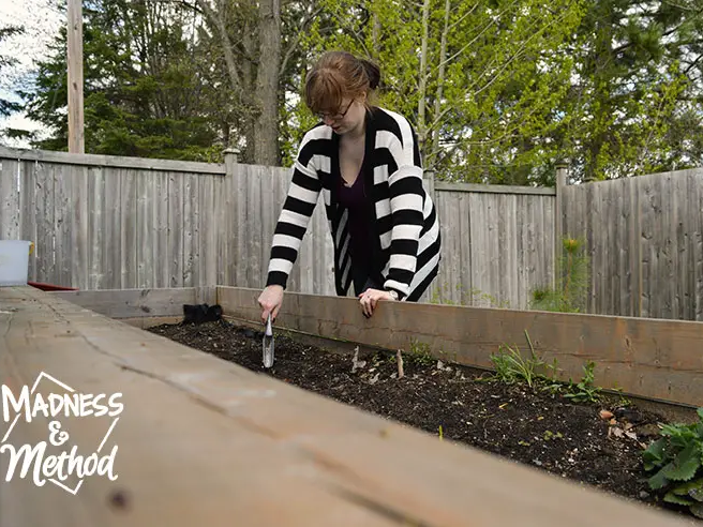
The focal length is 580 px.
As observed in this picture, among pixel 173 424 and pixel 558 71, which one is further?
pixel 558 71

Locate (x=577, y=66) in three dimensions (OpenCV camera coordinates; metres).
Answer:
(3.69, -3.21, 9.33)

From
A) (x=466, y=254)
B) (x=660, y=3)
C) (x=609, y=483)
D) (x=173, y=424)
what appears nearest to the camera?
(x=173, y=424)

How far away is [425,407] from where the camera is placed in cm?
164

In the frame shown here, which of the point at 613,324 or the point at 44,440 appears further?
the point at 613,324

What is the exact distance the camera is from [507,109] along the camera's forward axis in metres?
7.21

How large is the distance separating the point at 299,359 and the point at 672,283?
14.9 ft

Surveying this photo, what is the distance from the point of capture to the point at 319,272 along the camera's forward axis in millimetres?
5602

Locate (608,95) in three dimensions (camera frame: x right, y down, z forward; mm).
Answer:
(4091, -2673, 9082)

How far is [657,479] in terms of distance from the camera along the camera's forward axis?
1.18 m

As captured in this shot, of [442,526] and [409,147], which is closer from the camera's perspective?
[442,526]

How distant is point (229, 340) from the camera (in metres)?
2.69

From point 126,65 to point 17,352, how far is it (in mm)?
12608

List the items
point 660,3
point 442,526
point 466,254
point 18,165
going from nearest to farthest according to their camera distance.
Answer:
point 442,526 → point 18,165 → point 466,254 → point 660,3

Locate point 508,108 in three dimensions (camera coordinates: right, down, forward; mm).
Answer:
(1985, -1957, 7230)

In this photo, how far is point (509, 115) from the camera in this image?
23.5 feet

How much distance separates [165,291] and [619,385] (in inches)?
96.8

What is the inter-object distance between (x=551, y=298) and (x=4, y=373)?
5113mm

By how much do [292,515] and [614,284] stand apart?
256 inches

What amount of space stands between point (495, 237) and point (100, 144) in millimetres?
8576

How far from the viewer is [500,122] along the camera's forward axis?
727 centimetres

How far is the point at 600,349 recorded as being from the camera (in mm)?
1537

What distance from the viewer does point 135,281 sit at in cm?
474
